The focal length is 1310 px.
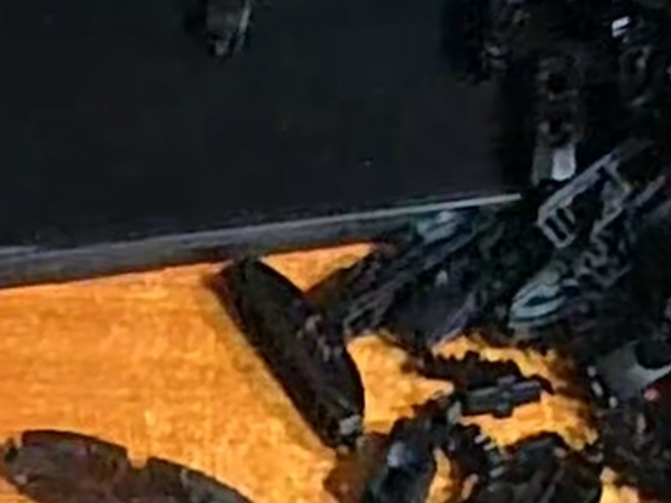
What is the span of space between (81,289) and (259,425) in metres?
0.084

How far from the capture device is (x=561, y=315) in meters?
0.452

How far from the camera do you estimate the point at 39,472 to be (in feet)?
1.324

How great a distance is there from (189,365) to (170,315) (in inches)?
0.92

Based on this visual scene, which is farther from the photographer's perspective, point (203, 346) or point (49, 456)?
point (203, 346)

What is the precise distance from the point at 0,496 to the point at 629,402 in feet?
0.671

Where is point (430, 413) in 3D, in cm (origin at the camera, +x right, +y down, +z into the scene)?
(3.1, 5.3, 43.2)

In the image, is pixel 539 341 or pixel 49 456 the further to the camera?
pixel 539 341

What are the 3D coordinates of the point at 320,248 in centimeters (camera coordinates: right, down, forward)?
(-0.5, -0.1, 48.3)

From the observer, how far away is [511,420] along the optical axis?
0.440 metres

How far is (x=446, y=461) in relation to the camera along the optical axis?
42.5 cm

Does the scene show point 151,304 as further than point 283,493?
Yes

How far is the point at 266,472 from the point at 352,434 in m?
0.030

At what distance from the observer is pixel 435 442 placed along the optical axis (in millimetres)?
428

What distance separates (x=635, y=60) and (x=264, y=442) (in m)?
0.212

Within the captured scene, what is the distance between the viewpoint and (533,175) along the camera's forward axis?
479mm

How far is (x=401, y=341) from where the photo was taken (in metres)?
0.454

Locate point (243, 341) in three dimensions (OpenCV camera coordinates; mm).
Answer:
(-31, 31, 453)

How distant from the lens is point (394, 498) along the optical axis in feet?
1.314

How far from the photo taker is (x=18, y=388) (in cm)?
43.5

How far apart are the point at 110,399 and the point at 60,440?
31mm
